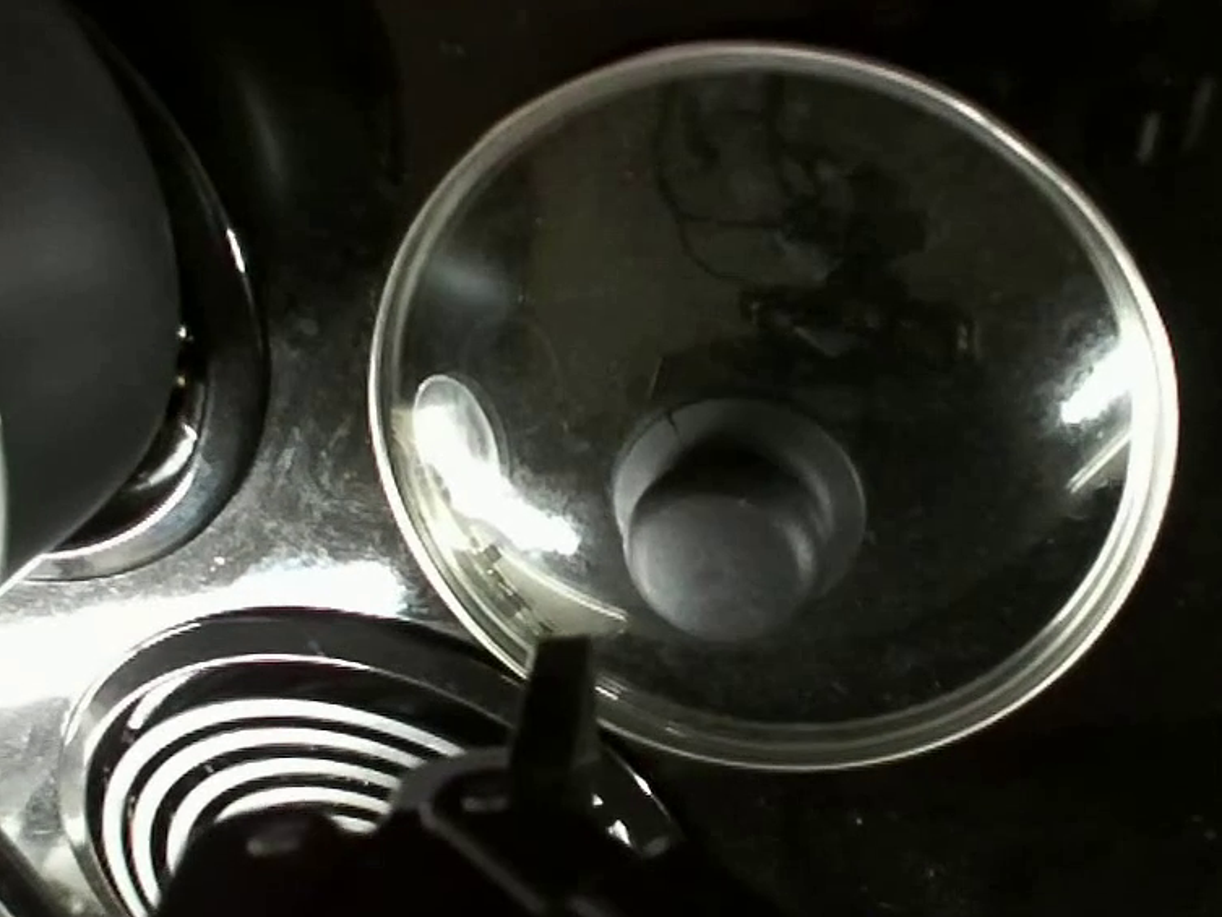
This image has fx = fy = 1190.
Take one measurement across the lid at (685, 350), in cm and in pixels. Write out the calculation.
Actual size ≈ 19.9 cm
Edge pixels: (435, 192), (1109, 617)
Apparent size = √((1109 − 435)² + (617 − 192)²) = 797 px
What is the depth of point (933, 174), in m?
0.26
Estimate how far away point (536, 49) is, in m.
0.27
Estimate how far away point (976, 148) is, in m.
0.25
